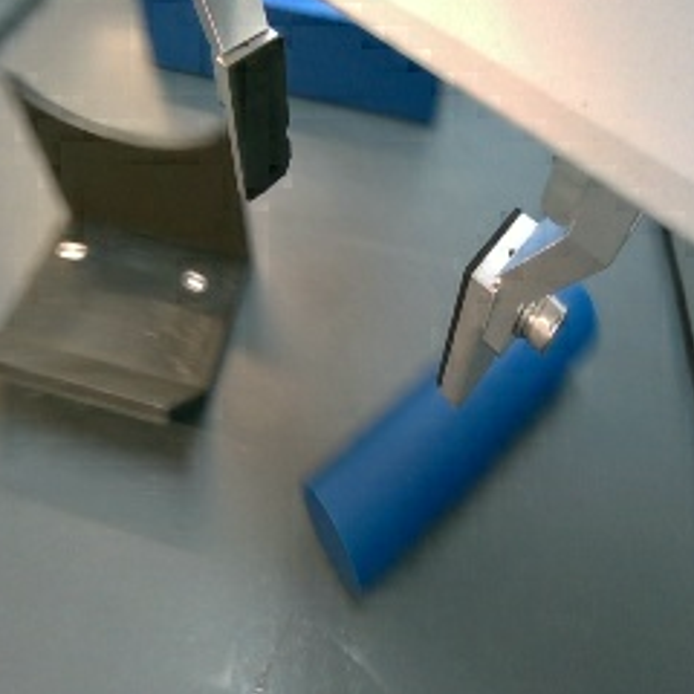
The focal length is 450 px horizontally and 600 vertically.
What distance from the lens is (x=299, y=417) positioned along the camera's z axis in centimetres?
22.7

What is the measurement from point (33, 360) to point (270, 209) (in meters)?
0.15

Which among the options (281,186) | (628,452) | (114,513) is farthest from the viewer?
(281,186)

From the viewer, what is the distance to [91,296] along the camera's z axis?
0.24 meters

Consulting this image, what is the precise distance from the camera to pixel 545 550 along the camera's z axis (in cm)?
20.4

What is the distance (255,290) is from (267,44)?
12.6cm

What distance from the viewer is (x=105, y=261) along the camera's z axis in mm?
256

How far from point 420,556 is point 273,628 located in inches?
2.66

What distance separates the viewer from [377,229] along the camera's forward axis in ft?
0.94

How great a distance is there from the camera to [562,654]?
186 millimetres

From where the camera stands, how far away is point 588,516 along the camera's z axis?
212 millimetres

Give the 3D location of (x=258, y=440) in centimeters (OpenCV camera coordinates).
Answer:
(-4.3, 3.5, 22.0)

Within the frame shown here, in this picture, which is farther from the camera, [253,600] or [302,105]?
[302,105]

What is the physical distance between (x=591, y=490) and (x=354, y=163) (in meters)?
0.21

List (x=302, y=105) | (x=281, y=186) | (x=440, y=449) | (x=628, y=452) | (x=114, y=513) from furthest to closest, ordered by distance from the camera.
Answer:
(x=302, y=105), (x=281, y=186), (x=628, y=452), (x=114, y=513), (x=440, y=449)

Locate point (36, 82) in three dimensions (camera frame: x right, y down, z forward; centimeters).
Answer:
(-24.3, -15.6, 34.1)

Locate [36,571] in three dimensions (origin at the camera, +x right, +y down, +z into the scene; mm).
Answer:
(-135, 73, 188)

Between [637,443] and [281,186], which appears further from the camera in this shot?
[281,186]

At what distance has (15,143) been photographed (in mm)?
309

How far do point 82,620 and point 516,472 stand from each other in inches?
7.84

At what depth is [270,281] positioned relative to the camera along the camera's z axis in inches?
10.41

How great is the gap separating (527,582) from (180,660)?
148mm

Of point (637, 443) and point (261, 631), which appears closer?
point (261, 631)
